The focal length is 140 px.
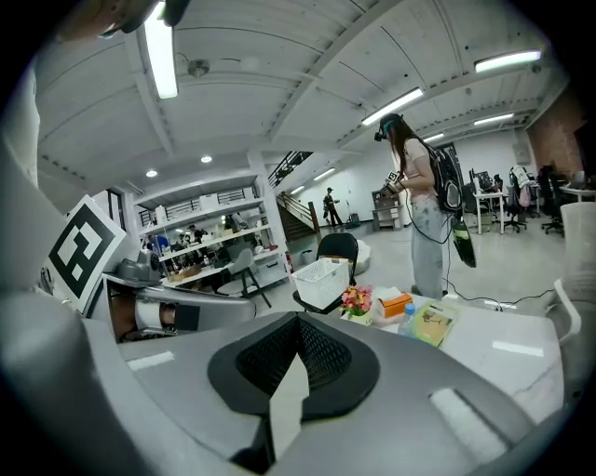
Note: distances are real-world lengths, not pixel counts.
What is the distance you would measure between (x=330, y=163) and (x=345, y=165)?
26.41 inches

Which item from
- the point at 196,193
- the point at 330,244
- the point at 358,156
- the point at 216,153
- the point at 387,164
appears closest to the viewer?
the point at 330,244

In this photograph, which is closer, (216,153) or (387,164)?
(216,153)

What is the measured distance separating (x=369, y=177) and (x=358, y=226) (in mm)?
1707

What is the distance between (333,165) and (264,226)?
180.02 inches

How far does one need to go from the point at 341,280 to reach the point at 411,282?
113.7 cm

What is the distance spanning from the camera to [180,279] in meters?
1.515

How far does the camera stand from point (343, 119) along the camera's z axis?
2.372 metres

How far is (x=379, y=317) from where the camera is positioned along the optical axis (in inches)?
22.75

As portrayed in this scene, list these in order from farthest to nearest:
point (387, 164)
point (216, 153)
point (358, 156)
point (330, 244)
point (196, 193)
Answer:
point (358, 156) > point (387, 164) > point (216, 153) > point (196, 193) > point (330, 244)

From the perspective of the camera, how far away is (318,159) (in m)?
4.548

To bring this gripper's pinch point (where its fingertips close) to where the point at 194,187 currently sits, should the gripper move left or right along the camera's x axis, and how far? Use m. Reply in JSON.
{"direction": "left", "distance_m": 1.423}

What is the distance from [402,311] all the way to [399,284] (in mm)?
1099

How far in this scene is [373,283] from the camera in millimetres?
1608

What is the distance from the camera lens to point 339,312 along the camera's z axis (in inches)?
50.75

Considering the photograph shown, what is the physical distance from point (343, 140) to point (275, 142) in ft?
6.314

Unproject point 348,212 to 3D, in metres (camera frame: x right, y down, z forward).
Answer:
(1.986, -1.186, 5.295)

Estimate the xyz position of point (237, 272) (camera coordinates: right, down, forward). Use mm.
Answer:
(-834, 421, 1829)

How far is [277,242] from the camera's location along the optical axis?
253.7cm

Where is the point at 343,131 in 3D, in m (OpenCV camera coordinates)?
(1.115, -2.769, 2.876)

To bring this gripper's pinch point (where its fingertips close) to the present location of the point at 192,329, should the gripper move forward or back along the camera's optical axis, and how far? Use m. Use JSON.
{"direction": "back", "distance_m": 0.022}

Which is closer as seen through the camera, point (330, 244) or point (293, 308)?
point (330, 244)

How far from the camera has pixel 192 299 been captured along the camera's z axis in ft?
0.294

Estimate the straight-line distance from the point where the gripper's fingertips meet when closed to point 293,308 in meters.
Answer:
1.629

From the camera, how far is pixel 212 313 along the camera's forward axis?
0.099m

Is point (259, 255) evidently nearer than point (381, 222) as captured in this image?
Yes

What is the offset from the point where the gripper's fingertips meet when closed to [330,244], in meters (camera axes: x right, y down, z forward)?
(0.274, -0.031, 1.056)
